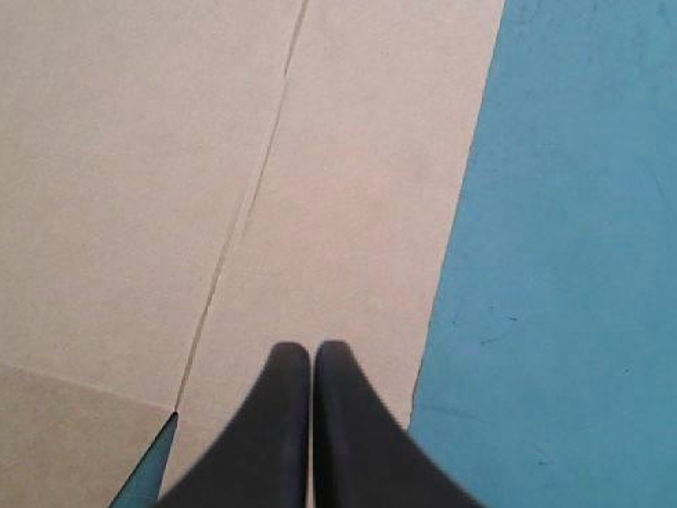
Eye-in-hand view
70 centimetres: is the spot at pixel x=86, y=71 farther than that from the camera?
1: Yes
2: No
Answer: 2: No
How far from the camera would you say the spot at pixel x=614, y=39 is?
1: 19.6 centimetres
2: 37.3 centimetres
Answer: 2: 37.3 centimetres
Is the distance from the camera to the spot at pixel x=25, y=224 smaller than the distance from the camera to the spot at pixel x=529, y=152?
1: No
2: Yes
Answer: 2: Yes
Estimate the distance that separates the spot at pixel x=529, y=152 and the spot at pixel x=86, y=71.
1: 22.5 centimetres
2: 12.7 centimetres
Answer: 1: 22.5 centimetres
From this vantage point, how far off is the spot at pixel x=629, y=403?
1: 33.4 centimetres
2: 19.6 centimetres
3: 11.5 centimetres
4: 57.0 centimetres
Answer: 1: 33.4 centimetres
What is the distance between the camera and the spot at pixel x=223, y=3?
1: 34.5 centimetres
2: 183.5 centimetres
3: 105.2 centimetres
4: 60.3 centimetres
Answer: 1: 34.5 centimetres
